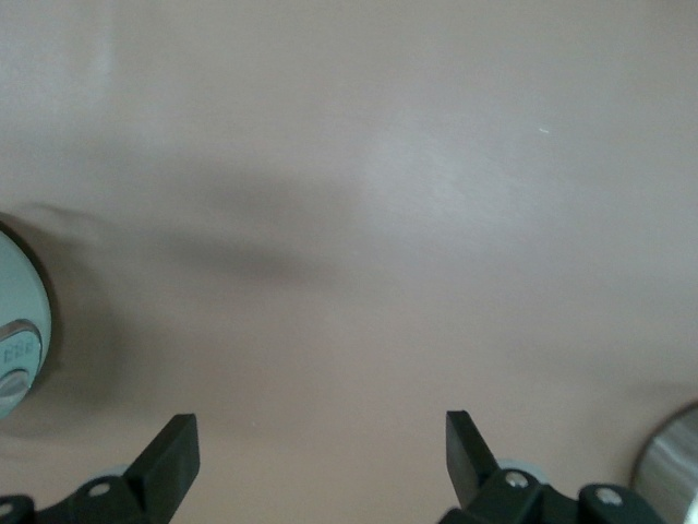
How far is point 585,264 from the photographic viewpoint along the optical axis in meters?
0.47

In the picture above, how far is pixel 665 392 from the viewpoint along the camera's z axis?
19.41 inches

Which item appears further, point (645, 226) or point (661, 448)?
point (661, 448)

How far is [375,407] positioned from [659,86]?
0.46 meters

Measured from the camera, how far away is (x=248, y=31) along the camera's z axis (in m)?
0.42

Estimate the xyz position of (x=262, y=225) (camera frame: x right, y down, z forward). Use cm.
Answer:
(-9.7, -4.1, 45.6)

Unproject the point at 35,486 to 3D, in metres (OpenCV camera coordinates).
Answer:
(-0.387, 0.272, 0.512)

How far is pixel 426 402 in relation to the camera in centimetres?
49.4

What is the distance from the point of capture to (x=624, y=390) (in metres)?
0.49

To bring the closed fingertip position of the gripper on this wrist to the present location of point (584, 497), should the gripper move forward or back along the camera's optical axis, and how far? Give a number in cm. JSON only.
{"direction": "back", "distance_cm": 6.6}

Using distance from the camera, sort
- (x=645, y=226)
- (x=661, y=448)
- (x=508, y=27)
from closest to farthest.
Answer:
1. (x=508, y=27)
2. (x=645, y=226)
3. (x=661, y=448)

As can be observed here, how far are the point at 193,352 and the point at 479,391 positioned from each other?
0.33m

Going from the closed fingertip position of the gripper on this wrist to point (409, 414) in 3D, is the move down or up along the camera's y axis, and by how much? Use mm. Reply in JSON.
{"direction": "down", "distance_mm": 118}

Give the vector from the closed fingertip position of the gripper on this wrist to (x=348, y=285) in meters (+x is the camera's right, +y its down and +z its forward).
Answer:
(0.007, -0.036, 0.305)

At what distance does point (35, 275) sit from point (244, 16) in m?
0.34

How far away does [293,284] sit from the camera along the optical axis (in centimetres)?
46.8

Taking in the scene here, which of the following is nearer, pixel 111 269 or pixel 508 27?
pixel 508 27

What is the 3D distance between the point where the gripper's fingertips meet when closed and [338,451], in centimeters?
38.0

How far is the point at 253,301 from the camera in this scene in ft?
1.55

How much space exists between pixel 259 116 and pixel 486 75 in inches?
9.36

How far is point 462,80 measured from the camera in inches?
16.93

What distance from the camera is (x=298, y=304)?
1.550ft

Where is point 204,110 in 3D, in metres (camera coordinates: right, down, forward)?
(-0.152, -0.158, 0.435)

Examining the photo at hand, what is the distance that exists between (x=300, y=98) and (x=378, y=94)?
0.08 meters

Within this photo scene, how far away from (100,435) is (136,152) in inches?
13.23

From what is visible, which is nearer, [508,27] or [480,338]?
[508,27]

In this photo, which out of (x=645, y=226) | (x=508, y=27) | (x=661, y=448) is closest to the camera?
(x=508, y=27)
